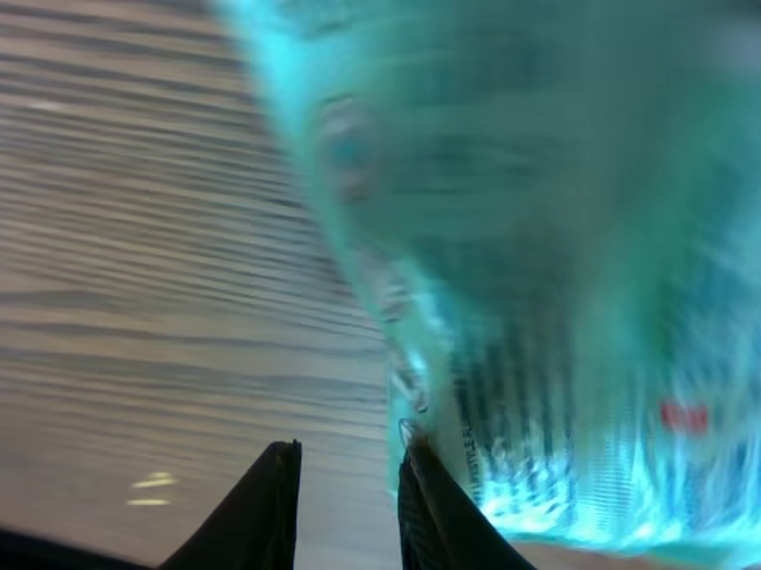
| the mint-green packet relative offset (hand frame) (cm; count right and down and forward as positive) | [3.5, -5.5, 0.8] |
